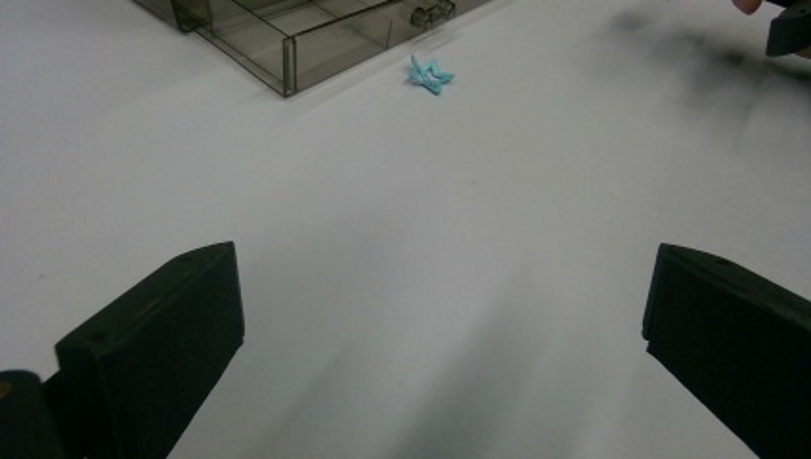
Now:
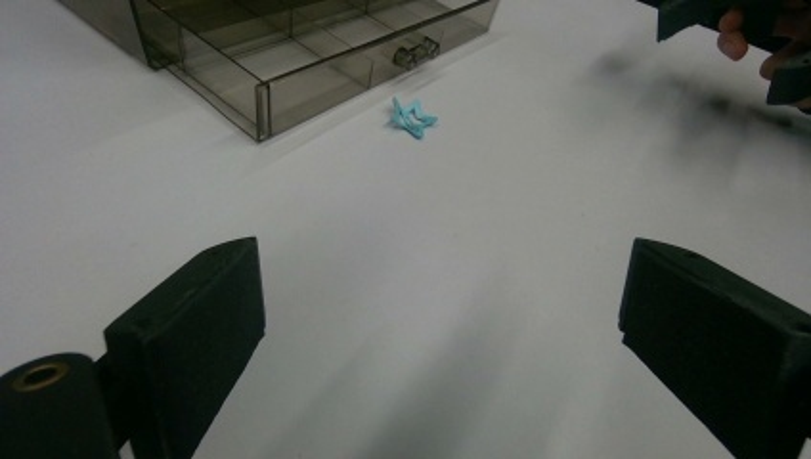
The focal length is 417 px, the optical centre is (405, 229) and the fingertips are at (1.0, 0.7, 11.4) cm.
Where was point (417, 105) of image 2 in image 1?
[434, 63]
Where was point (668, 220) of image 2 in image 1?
[688, 178]
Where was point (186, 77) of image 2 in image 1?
[215, 39]
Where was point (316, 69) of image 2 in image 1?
[338, 27]
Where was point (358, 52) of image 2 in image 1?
[376, 11]
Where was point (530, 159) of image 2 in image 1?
[545, 114]
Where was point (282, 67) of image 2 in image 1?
[306, 25]
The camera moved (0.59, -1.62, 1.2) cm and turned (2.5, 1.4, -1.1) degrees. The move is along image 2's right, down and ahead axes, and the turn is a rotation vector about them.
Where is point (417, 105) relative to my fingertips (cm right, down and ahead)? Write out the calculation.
Same point in image 1: (434, 63)
Lens distortion: small
Without the rotation = (434, 63) rotated by (-2.5, -1.4, 1.1) degrees = (426, 84)
Shift in y = 84 - 105 = -21 px
Pixels from centre = 84 - 229 = -145 px
Depth = (focal length × move down - pixels from centre × move ahead) / shift = (417 × (-1.62) - (-145) × 1.2) / (-21) = (-675.54 - (-174)) / (-21) = -501.54 / (-21) = 23.9 cm
Right of the camera = (x - centre x) × depth / focal length = (417 - 405) × 23.9 / 417 = 0.7 cm
Down from the camera = (y - centre y) × depth / focal length = (105 - 229) × 23.9 / 417 = -7.1 cm
Offset = (right, down, depth) - fingertips = (0.7, -7.1, 23.9) - (1.0, 0.7, 11.4) = (-0.3, -7.8, 12.5) cm
Would the fingertips close on that exact spot? no
